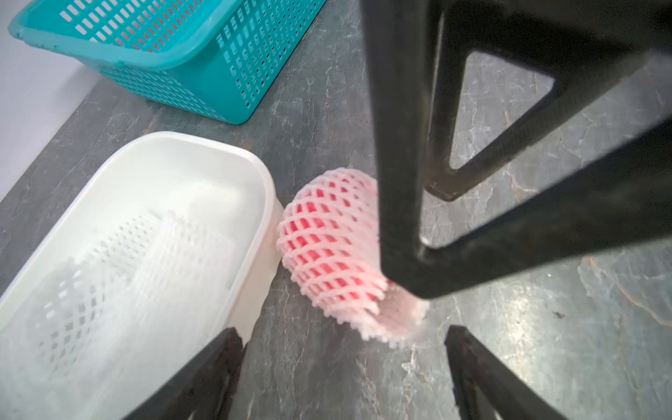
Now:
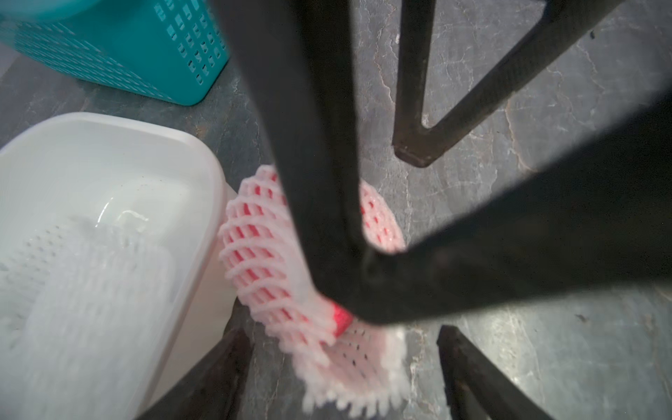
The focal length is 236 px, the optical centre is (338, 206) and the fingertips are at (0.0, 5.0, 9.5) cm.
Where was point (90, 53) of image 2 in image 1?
[172, 85]
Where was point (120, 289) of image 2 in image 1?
[201, 261]
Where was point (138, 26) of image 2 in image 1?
[213, 67]
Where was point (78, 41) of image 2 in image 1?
[166, 78]
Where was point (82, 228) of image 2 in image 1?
[172, 216]
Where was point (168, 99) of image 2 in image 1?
[221, 119]
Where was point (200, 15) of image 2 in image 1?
[252, 55]
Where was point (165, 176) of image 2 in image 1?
[221, 181]
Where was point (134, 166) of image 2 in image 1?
[198, 172]
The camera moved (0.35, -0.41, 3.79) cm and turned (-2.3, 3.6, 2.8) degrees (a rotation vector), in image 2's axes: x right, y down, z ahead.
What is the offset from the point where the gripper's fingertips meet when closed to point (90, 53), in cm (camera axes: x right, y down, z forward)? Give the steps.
In image 1: (172, 85)
Lens distortion: small
Corrected for the turn = (172, 85) rotated by (2.3, -3.6, -2.8) degrees = (138, 76)
Parallax in x = 138 − 90 = 48 px
Pixels from centre = 138 − 338 = -200 px
Depth = (focal length × move right − pixels from centre × move ahead) / parallax = (236 × 0.35 − (-200) × 3.79) / 48 = (82.6 − (-758)) / 48 = 840.6 / 48 = 17.5 cm
Right of the camera ≈ -18.4 cm
Down from the camera ≈ -10.7 cm
From the fingertips = (right, down, depth) − fingertips = (-18.4, -10.7, 17.5) − (0.0, 5.0, 9.5) = (-18.4, -15.7, 8.0) cm
If I closed now, would that point be between the fingertips? no
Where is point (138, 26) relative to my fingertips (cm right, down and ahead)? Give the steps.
In image 1: (213, 67)
Lens distortion: small
Corrected for the turn = (213, 67) rotated by (2.3, -3.6, -2.8) degrees = (182, 55)
Parallax in x = 182 − 138 = 44 px
Pixels from centre = 182 − 338 = -156 px
Depth = (focal length × move right − pixels from centre × move ahead) / parallax = (236 × 0.35 − (-156) × 3.79) / 44 = (82.6 − (-591.24)) / 44 = 673.84 / 44 = 15.3 cm
Right of the camera ≈ -13.0 cm
Down from the camera ≈ -11.0 cm
From the fingertips = (right, down, depth) − fingertips = (-13.0, -11.0, 15.3) − (0.0, 5.0, 9.5) = (-13.0, -16.0, 5.8) cm
If I closed now, would that point be between the fingertips? no
